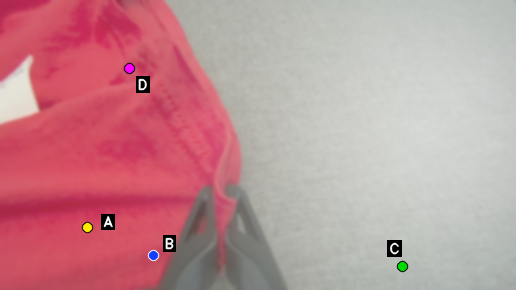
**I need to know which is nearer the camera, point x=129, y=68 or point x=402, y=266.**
point x=402, y=266

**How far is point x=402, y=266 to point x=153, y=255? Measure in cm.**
8.2 cm

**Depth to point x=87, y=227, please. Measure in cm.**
9.7 cm

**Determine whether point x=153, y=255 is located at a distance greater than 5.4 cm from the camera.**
yes

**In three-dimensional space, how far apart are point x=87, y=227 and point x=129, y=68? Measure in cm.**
7.8 cm

